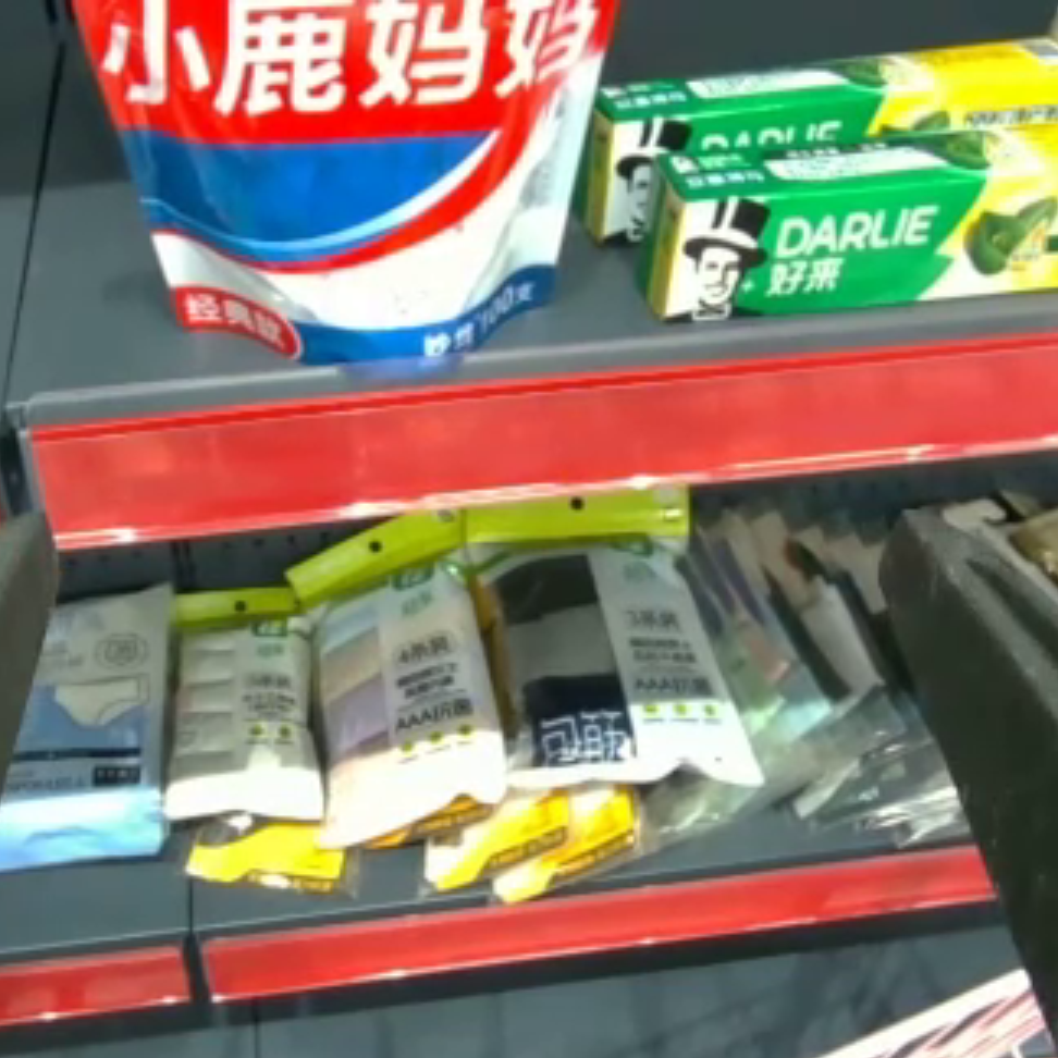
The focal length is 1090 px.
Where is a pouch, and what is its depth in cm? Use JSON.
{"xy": [337, 164], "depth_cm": 28.2}
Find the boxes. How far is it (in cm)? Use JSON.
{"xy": [876, 197], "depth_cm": 33.2}
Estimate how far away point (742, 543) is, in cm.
81.1
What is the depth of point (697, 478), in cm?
35.1
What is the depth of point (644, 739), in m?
0.631
